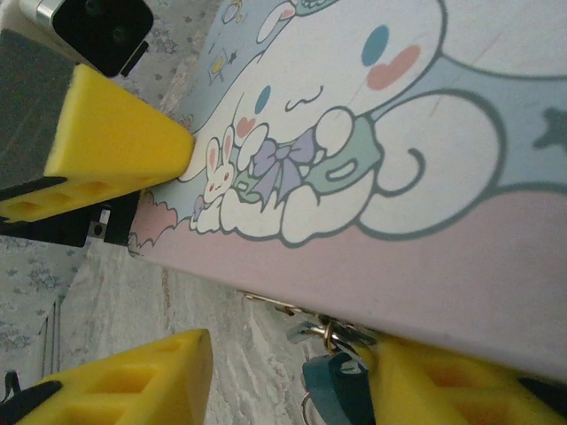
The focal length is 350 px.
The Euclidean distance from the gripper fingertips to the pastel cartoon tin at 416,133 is 7 centimeters.
